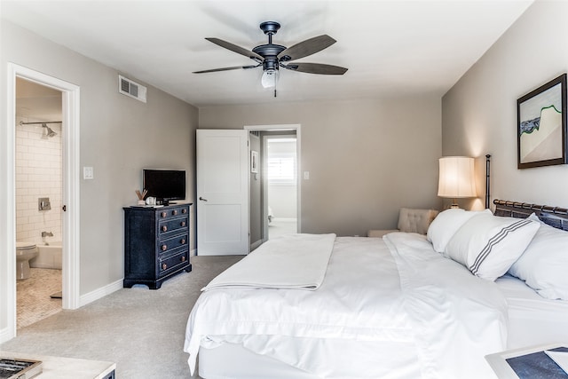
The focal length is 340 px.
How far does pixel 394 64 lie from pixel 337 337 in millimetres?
3042

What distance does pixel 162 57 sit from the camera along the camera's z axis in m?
3.44

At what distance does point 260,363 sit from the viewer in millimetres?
1807

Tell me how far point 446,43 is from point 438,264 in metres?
2.16

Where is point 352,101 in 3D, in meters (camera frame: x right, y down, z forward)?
(1.07, -1.37, 5.25)

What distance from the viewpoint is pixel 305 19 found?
2.64 metres

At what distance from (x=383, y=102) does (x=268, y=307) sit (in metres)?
4.26

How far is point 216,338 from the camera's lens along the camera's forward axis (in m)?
1.83

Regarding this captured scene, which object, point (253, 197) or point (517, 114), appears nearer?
point (517, 114)

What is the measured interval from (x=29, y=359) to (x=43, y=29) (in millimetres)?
2656

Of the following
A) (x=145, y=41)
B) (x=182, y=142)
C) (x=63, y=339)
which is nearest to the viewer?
(x=63, y=339)

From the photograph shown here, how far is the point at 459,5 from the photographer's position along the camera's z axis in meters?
2.43

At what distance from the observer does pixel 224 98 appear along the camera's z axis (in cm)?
517

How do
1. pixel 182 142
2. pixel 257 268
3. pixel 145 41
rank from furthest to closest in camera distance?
1. pixel 182 142
2. pixel 145 41
3. pixel 257 268

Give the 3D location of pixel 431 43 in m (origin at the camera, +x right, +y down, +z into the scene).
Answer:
(1.37, -1.35, 3.12)

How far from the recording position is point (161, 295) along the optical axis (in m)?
3.55

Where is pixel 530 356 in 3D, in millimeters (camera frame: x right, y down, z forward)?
(709, 480, 968)

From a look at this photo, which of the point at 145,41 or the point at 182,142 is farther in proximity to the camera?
the point at 182,142

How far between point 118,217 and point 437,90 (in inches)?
175

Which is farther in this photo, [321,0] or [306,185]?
[306,185]

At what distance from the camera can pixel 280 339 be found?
1.75 m

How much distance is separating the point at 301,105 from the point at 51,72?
11.0ft

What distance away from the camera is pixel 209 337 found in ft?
6.01
